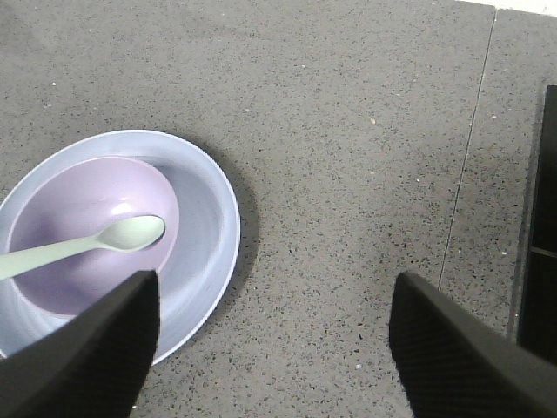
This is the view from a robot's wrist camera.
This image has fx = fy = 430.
In this wrist-cam shot, is the lavender bowl at (97, 192) right of the fingers? no
How much more forward travel do the fingers need to be level with the lavender bowl at (97, 192)? 263 millimeters.
